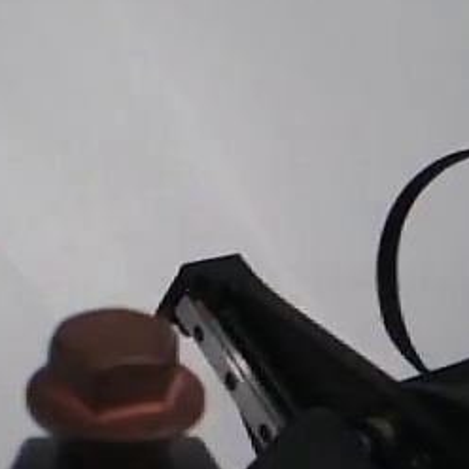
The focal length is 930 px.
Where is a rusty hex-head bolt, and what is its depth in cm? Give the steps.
Pixel: (112, 384)
Endpoints: (34, 375), (193, 375)
Apparent size = 193 - 34 = 159 px
Physical size ≈ 1.9 cm
Distance from the camera = focal length × physical size / apparent size = 930 × 1.9 / 159 = 11.1 cm
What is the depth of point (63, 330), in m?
0.108
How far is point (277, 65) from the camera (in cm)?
72.2
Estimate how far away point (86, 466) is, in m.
0.107
